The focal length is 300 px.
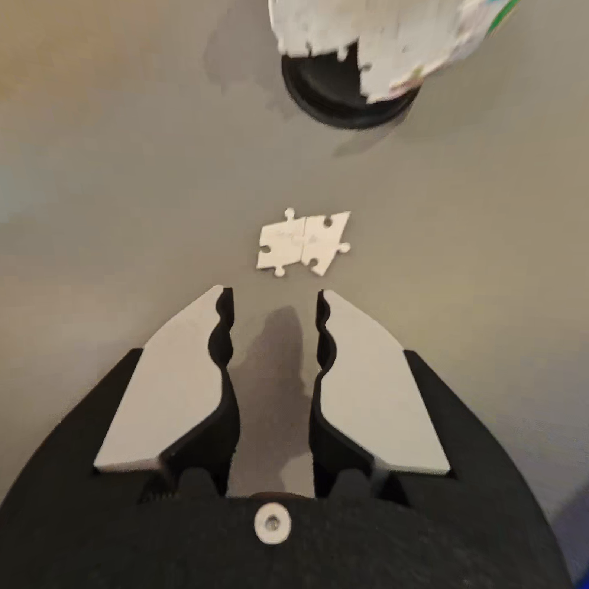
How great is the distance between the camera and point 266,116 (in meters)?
0.20

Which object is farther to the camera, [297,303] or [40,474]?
[297,303]

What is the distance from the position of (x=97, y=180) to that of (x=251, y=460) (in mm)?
197

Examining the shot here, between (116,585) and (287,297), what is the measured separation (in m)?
0.15

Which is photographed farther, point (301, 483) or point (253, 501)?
point (301, 483)

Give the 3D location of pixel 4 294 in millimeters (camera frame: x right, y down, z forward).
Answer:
(-180, 0, 174)

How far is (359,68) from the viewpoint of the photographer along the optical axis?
0.664 feet

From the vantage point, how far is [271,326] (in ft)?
0.58

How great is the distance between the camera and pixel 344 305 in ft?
0.38

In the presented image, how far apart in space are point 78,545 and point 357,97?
231 millimetres

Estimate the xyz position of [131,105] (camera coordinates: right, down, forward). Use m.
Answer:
(-0.107, -0.121, 0.197)

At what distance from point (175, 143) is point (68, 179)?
0.235 ft

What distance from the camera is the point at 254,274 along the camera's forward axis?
183 millimetres

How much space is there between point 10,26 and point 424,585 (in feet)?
1.13

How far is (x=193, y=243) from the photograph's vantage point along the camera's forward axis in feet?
0.61

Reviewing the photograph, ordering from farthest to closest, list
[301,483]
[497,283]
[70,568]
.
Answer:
1. [497,283]
2. [301,483]
3. [70,568]

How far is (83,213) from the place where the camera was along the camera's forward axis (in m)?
0.18

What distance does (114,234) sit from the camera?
0.18m

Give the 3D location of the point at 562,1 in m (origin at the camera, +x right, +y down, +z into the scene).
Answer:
(0.172, -0.187, 0.221)

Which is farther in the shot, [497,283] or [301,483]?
[497,283]

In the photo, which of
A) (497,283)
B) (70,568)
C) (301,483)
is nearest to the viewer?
(70,568)

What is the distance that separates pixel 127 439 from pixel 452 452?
2.77 inches

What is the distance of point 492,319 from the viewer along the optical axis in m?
0.18
